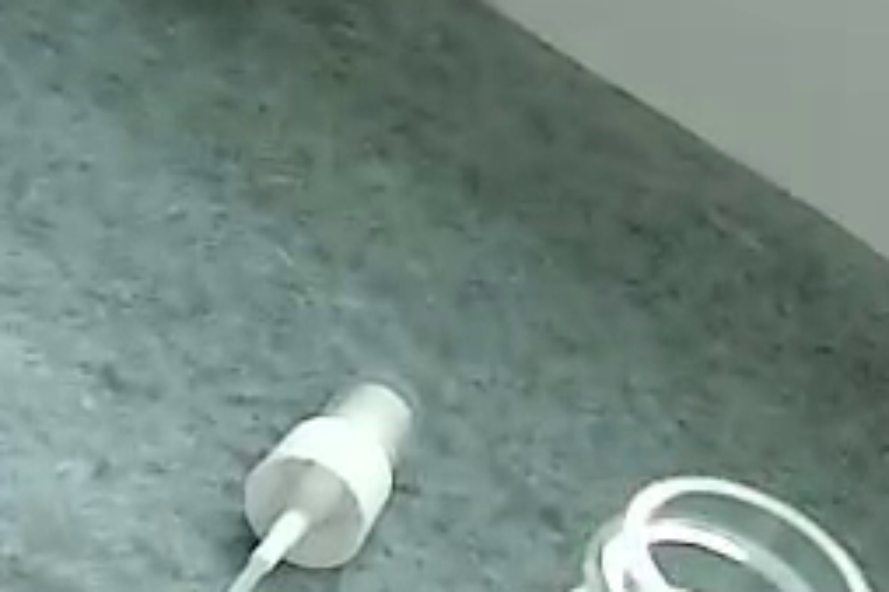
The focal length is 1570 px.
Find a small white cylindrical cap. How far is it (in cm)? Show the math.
Position in the image: (334, 464)
Opposite edges: (294, 430), (375, 512)
Apparent span = √((375 − 294)² + (512 − 430)²) = 115 px
True span ≈ 2.1 cm
Distance = focal length × true span ÷ apparent span = 1570 × 2.1 ÷ 115 = 28.7 cm
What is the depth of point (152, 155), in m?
0.36
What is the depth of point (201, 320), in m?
0.32
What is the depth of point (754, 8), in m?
0.45
